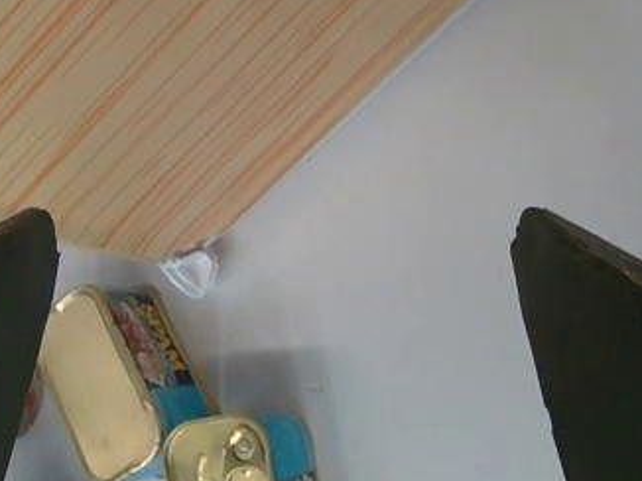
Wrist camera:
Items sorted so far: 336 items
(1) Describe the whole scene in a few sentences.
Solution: Two dark gripper fingers reach in from the left and right edges over a plain, pale surface. A Spam tin and a smaller tin with a pull ring and blue sides sit at the lower left. Above them, a striped wood-grain panel fills the upper left corner, with a small whitish piece at its lower corner.
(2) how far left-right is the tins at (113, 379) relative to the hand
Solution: Left 84 millimeters.
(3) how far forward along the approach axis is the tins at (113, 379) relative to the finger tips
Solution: 61 millimeters.
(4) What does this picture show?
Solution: It shows a gripper's view of a pale surface with a couple of metal tins at the lower left and a wood-grain panel at the upper left.
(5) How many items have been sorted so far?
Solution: So far, 336 items have been sorted.
